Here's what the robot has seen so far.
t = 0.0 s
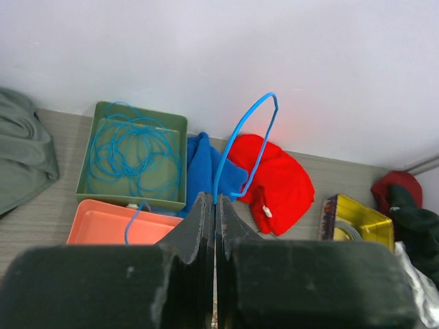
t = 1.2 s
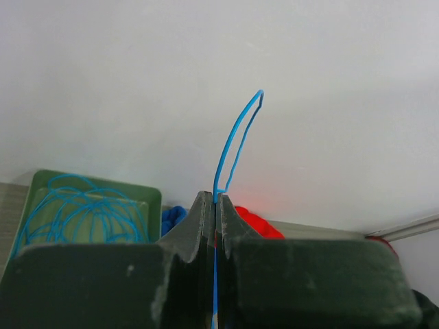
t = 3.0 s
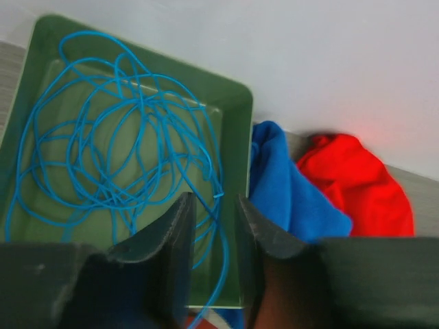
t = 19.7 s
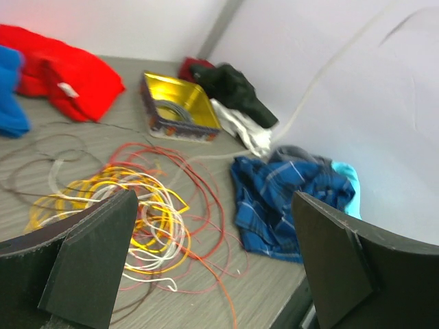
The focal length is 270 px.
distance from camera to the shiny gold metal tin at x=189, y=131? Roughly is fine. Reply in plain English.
The camera is separated from the shiny gold metal tin at x=189, y=131 by 0.60 metres.
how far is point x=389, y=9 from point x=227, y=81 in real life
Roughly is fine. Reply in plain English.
In the real scene, point x=227, y=81 and point x=389, y=9 are separated by 0.39 metres, point to point.
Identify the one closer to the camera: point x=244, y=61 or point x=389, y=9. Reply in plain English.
Between point x=244, y=61 and point x=389, y=9, the one more in the foreground is point x=389, y=9.
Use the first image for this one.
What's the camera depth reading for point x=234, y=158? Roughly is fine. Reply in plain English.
From the lens, point x=234, y=158 is about 0.59 metres away.
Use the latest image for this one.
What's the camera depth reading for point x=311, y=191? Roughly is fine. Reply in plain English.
Seen from the camera, point x=311, y=191 lies at a depth of 0.54 metres.
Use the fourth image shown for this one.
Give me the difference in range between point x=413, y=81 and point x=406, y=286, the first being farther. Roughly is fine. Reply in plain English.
The difference in camera distance, point x=413, y=81 minus point x=406, y=286, is 0.53 metres.
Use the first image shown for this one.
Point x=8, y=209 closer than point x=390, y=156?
yes
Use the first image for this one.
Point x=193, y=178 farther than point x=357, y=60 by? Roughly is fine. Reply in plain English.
Relative to point x=357, y=60, point x=193, y=178 is further back by 0.09 metres.
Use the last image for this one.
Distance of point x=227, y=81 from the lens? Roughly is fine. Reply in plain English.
Seen from the camera, point x=227, y=81 lies at a depth of 0.66 metres.
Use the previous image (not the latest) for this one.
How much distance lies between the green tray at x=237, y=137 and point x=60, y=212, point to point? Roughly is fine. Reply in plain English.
The segment joining the green tray at x=237, y=137 and point x=60, y=212 has a length of 0.17 metres.
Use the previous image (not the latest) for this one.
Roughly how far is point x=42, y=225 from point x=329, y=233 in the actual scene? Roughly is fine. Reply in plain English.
The estimated distance from point x=329, y=233 to point x=42, y=225 is 0.26 metres.
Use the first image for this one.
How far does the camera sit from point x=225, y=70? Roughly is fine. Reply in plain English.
Point x=225, y=70 lies at roughly 0.45 metres from the camera.
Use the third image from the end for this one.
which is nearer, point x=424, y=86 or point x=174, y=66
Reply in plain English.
Comparing point x=424, y=86 with point x=174, y=66, the nearer to the camera is point x=174, y=66.
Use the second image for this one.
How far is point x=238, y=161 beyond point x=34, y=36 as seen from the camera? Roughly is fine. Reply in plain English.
The extra depth of point x=238, y=161 over point x=34, y=36 is 0.18 metres.
